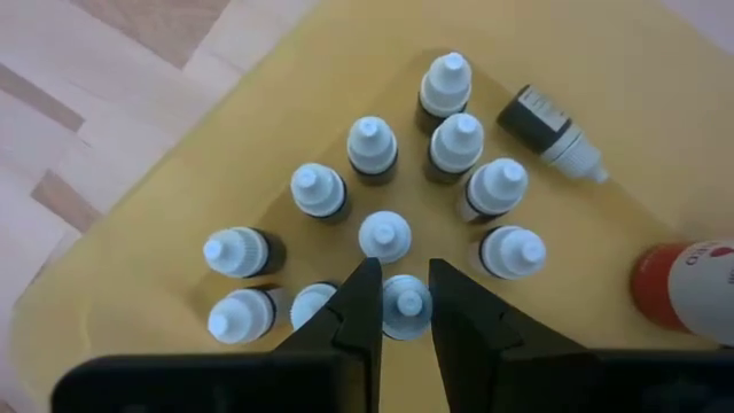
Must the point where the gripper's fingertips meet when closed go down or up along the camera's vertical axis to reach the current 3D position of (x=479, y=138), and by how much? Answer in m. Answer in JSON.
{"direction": "up", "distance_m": 0.041}

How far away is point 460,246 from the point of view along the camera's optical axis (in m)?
0.157

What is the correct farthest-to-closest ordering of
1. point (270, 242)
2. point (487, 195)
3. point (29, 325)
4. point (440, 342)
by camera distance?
point (29, 325) > point (270, 242) > point (487, 195) > point (440, 342)

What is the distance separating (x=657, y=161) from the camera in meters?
0.157

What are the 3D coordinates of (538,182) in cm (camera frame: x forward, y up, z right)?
(15.9, 1.1, 7.3)

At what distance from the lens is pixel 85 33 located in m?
0.182

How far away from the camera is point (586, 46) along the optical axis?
16.5 cm

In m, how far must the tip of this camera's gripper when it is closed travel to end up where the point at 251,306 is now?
0.052

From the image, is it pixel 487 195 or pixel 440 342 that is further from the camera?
pixel 487 195

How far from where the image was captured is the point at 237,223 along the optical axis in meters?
0.165

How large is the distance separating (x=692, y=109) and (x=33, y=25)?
0.311m

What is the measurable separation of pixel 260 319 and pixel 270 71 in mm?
112

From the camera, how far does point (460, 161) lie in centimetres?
12.6

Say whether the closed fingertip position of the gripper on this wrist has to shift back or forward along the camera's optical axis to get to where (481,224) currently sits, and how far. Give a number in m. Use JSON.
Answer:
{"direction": "forward", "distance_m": 0.048}

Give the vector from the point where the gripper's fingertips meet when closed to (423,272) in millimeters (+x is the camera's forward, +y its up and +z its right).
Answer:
(48, -8, 13)

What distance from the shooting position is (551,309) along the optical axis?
0.152 metres

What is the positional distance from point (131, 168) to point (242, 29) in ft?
0.274

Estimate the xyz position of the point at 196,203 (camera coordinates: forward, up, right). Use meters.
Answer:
(0.167, 0.002, -0.077)

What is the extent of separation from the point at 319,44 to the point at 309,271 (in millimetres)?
104

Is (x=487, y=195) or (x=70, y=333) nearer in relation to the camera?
(x=487, y=195)

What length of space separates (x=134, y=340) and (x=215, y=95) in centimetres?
11.5

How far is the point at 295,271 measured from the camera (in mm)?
160

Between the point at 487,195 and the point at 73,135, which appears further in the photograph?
the point at 73,135

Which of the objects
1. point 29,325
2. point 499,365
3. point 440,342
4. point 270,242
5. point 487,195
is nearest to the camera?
point 499,365

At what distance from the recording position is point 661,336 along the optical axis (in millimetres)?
148

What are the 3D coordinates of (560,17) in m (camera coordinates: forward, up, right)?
(0.167, 0.086, 0.087)

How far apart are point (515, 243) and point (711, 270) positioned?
0.063m
